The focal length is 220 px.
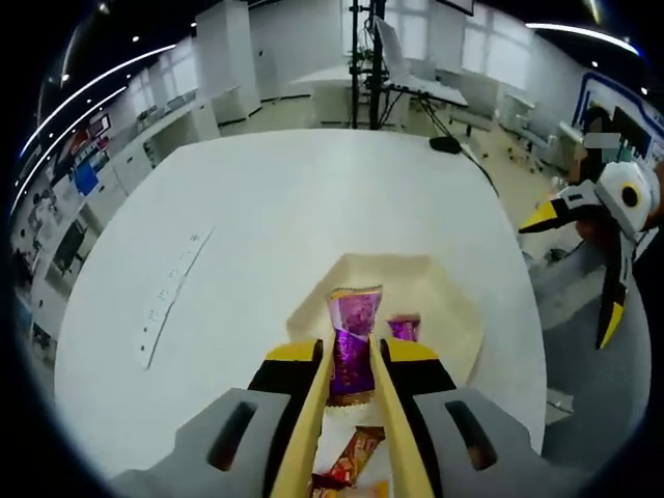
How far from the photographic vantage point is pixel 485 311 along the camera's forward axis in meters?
0.247

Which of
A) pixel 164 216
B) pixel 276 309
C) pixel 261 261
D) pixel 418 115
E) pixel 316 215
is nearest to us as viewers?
pixel 276 309

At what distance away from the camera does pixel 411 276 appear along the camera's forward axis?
277 millimetres

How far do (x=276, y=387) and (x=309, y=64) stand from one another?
15.146 feet

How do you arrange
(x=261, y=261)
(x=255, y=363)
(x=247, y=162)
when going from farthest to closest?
(x=247, y=162)
(x=261, y=261)
(x=255, y=363)

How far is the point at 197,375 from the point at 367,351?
0.810 ft

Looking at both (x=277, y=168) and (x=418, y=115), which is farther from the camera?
(x=418, y=115)

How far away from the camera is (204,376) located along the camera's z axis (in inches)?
7.76

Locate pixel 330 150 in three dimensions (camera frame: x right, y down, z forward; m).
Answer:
(-0.047, -0.241, 0.523)

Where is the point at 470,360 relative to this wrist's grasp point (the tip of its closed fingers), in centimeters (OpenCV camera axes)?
(13.3, 7.2, 6.0)

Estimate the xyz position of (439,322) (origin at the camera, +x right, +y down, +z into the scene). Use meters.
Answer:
(0.111, 0.094, 0.241)

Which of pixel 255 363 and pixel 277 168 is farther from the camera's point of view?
pixel 277 168

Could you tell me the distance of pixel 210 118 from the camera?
207.1 centimetres

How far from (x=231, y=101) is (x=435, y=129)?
10.954 ft

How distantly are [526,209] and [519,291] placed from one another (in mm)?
1904

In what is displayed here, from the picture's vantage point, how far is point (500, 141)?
2.474 m

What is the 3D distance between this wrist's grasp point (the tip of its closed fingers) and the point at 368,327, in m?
0.017

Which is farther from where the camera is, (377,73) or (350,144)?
(377,73)

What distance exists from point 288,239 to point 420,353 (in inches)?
11.32

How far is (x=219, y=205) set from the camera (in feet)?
1.317

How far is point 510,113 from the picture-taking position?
8.592 feet

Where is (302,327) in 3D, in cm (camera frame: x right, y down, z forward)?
(-5.2, 9.2, 23.1)

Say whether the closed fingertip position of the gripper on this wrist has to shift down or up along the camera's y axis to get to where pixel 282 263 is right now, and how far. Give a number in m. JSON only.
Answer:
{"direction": "up", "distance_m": 0.025}

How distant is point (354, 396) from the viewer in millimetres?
107

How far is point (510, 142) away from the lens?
2520 millimetres

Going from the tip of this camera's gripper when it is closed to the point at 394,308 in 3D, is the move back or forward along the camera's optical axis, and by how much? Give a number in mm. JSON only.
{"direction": "forward", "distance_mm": 132}

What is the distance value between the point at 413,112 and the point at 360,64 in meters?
2.262
